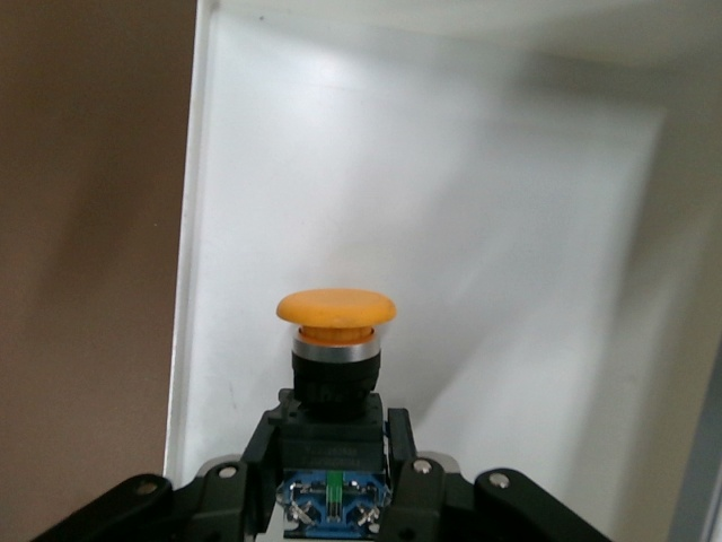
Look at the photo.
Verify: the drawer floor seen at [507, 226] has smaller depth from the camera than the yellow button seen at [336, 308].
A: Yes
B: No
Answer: B: No
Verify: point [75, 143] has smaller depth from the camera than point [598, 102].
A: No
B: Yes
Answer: A: No
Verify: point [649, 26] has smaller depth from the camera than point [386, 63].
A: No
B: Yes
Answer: B: Yes
